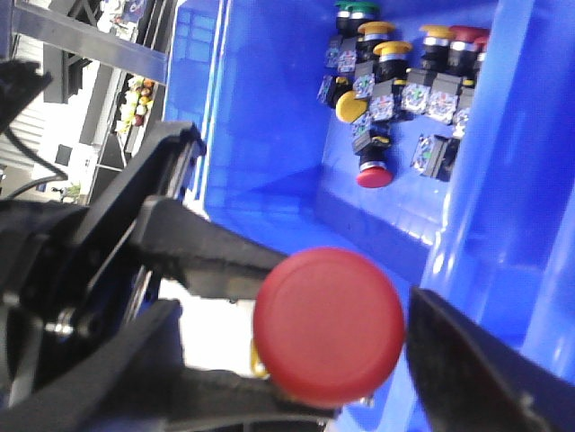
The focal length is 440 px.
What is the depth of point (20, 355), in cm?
13.3
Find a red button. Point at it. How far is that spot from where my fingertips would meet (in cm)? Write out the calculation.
Where the fingertips would meet: at (296, 327), depth ≈ 11.7 cm
Red button: at (328, 315), depth ≈ 9.9 cm
Ahead = object depth - fingertip depth = 9.9 - 11.7 = -1.8 cm
Right of the fingertips ≈ 0.7 cm
Down from the fingertips ≈ -0.7 cm
Distance = √(ahead² + right² + down²) = √((-1.8)² + 0.7² + (-0.7)²) = 2.1 cm
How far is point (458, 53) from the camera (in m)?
0.360
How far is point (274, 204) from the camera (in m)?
0.604
